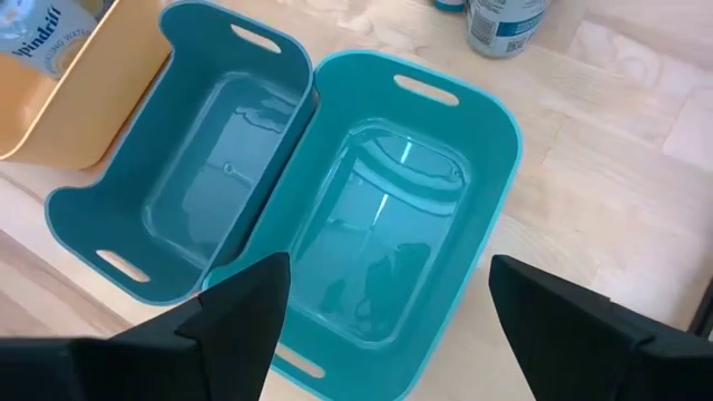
lateral/vertical alignment correction for the blue-marked can located at (504, 20)
Use centimetres.
Answer: 9.3 centimeters to the right and 8.8 centimeters up.
How far is the teal tray located at (380, 215) from the end effector fingertips? Use centimetres.
Answer: 18.5 centimeters.
If I'm looking through this camera, how far away is the blue-marked can located at (504, 20)? Use centimetres.
Answer: 25.5 centimeters.
